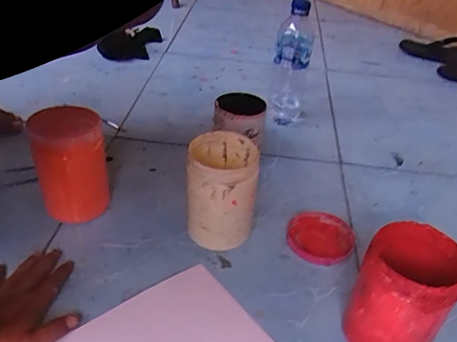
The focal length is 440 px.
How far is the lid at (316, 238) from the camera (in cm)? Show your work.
Edges: (286, 238), (355, 238)
Actual span ≈ 9.6 cm
Apparent span = 355 - 286 = 69 px
Depth = focal length · actual span / apparent span = 440 · 9.6 / 69 = 61.2 cm
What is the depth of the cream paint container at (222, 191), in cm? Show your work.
Edges: (221, 131), (221, 251)
Actual span ≈ 15.8 cm
Apparent span = 251 - 131 = 120 px
Depth = focal length · actual span / apparent span = 440 · 15.8 / 120 = 57.9 cm
